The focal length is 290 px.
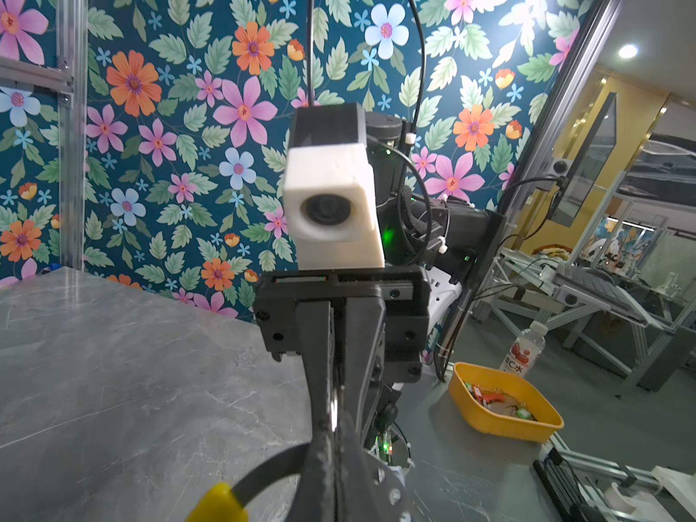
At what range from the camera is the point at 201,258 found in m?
0.761

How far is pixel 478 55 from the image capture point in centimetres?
62.5

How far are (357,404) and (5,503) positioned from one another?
47.4cm

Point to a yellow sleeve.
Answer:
(217,503)

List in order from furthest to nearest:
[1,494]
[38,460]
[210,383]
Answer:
[210,383] > [38,460] > [1,494]

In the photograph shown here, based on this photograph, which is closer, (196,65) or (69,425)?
(69,425)

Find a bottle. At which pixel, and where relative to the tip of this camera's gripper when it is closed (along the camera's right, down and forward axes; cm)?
(523, 350), offset (49.8, 18.6, 74.6)

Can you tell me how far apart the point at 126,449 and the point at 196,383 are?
143 millimetres

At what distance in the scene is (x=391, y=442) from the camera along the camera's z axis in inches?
20.60

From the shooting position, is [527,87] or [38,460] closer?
[38,460]

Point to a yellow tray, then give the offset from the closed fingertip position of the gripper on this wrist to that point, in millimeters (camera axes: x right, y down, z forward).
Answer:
(503, 426), offset (344, 291, 558)

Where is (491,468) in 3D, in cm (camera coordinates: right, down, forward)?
(28.3, 38.5, 58.5)

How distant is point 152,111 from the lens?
2.137 feet

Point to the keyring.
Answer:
(268, 468)

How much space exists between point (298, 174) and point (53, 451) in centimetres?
52.0

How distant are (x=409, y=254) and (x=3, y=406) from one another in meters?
0.589

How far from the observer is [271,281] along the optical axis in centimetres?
17.8

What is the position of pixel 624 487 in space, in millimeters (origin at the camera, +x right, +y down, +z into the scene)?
(605, 466, 660)

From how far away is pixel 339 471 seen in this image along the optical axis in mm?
68

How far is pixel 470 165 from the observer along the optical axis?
0.696 meters

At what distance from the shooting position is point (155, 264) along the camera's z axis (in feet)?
2.504
